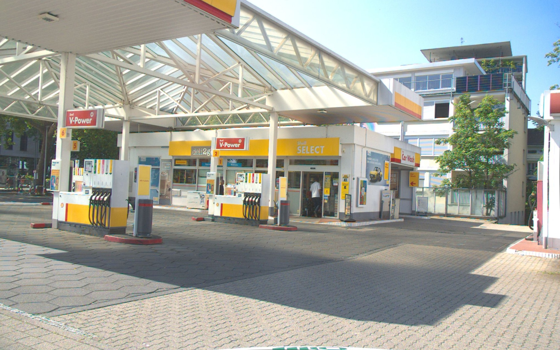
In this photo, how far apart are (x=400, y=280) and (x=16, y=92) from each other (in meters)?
27.2

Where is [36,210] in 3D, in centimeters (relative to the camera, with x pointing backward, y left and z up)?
(-2033, 1073, -159)

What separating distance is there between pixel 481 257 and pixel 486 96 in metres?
24.4

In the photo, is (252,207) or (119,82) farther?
(119,82)

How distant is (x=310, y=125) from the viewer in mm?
27954

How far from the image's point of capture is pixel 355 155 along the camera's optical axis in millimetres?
21862

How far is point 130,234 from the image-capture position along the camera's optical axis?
39.3 feet

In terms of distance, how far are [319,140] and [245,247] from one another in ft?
37.2

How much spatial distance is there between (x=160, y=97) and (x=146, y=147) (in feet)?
10.9

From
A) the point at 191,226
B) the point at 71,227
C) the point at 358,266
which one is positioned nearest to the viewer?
the point at 358,266

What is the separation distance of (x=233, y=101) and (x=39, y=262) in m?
17.5

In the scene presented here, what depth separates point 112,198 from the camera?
1225 centimetres

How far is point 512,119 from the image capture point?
36430 mm

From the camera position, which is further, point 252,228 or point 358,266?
point 252,228

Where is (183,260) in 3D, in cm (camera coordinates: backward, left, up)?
(-926, 200, -165)

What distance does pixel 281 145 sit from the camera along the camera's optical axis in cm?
2354

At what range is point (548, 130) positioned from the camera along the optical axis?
13.8 m

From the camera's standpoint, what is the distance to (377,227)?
20.0 metres

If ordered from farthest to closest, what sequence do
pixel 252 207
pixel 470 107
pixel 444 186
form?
pixel 470 107, pixel 444 186, pixel 252 207

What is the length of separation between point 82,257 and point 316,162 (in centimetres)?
1946

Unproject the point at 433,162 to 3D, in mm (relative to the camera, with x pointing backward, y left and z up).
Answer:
(-37887, -12004, 771)

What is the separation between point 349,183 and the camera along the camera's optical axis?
21.8m

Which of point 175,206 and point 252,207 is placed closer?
point 252,207
